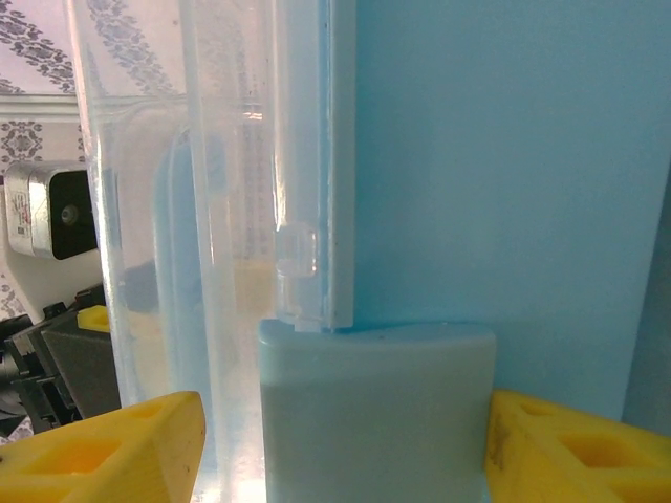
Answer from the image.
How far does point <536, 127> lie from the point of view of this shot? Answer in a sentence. The depth is 2.8 inches.
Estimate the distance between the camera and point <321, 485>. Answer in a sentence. Its depth is about 3.2 inches.
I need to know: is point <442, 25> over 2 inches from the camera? Yep
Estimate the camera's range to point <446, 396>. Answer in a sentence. It's 3.1 inches away.
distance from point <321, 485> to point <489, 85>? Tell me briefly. Around 3.2 inches.
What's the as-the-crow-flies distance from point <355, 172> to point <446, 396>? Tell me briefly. Around 1.8 inches, point to point.
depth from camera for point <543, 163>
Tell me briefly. Close to 2.9 inches.
